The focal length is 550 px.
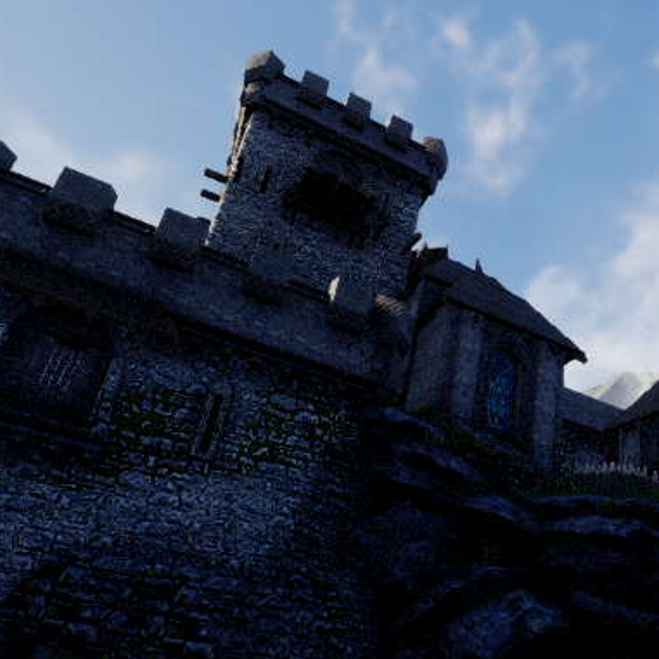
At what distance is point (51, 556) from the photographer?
15108mm

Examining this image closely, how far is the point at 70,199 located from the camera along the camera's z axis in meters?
18.8

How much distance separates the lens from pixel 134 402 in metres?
17.5

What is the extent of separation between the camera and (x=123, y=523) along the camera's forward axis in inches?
627

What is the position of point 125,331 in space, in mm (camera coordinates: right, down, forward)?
(-6182, 226, 18409)

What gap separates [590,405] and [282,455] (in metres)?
29.1

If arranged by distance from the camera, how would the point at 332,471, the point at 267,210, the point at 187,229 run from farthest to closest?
1. the point at 267,210
2. the point at 187,229
3. the point at 332,471

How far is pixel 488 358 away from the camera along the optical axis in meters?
22.0

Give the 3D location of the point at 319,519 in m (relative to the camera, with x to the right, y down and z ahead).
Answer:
(-0.30, 6.15, 17.25)

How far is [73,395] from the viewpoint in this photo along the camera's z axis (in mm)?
17459

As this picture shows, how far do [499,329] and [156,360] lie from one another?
1339 centimetres

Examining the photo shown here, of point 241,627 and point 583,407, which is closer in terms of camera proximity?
point 241,627

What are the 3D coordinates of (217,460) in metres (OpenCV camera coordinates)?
(-3.41, 4.18, 17.39)

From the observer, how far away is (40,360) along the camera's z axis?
58.2 ft

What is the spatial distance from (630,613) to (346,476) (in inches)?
376

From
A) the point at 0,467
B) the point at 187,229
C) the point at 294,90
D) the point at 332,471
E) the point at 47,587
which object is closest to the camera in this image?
the point at 47,587

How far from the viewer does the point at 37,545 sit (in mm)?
15145

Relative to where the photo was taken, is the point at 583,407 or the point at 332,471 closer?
the point at 332,471

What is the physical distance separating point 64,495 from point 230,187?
57.1ft

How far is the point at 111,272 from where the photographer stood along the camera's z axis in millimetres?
18699

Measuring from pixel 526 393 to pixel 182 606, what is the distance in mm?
14967

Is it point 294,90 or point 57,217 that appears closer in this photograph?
point 57,217

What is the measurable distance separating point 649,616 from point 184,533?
44.3ft
